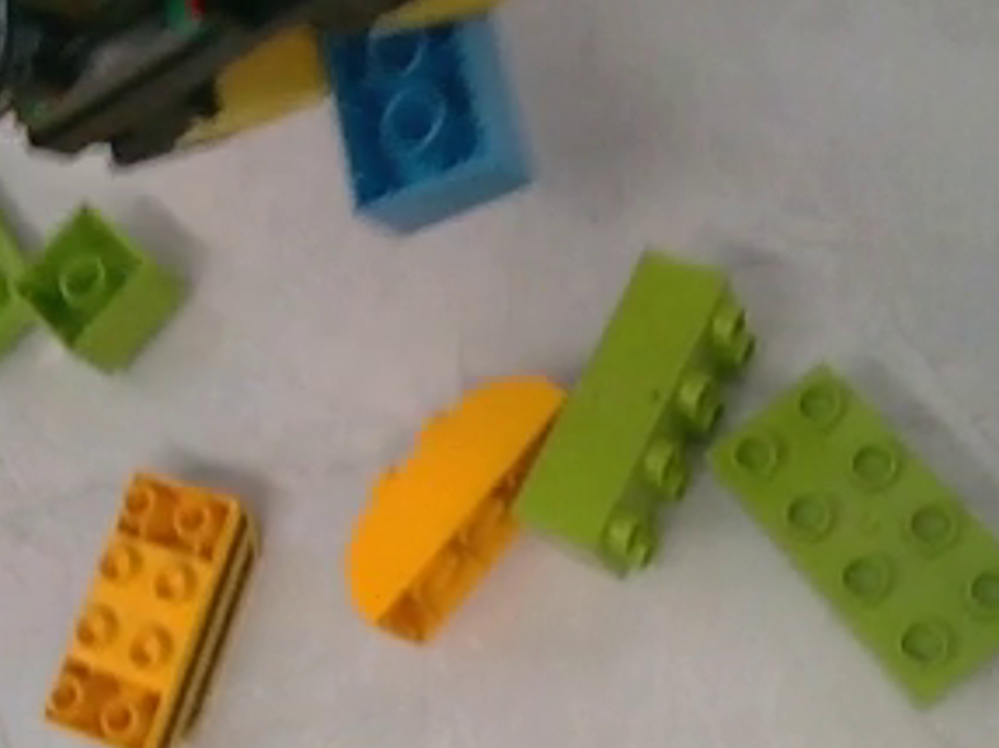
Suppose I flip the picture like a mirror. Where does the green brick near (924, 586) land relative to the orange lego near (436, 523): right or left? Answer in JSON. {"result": "left"}
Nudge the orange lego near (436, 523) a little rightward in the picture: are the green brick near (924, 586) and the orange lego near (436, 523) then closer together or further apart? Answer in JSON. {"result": "closer together"}
